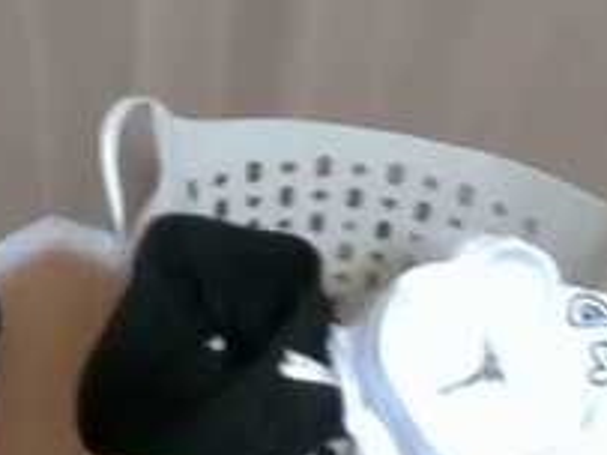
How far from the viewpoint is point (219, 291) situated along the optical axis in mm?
716

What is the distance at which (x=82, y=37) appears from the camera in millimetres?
1067

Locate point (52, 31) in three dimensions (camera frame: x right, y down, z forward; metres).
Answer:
(-0.280, -0.218, 1.081)

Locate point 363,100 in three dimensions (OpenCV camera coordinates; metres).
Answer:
(0.068, -0.146, 1.149)

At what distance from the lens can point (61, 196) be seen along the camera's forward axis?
4.006ft

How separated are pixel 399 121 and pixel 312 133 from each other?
0.267 meters

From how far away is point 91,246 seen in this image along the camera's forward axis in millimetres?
1233

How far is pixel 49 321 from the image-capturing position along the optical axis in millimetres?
1132

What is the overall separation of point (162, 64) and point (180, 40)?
0.033 metres

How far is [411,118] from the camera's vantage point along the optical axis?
46.21 inches

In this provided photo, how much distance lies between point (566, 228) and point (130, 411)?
0.443m

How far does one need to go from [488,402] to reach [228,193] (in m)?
0.378

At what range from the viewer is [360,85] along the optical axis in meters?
1.135

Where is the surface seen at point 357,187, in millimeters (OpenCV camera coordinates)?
(52, -39, 961)

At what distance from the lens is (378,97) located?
3.770ft

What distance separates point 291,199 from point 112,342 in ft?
1.187

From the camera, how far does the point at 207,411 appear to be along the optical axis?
0.566 meters

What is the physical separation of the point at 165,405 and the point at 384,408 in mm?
144
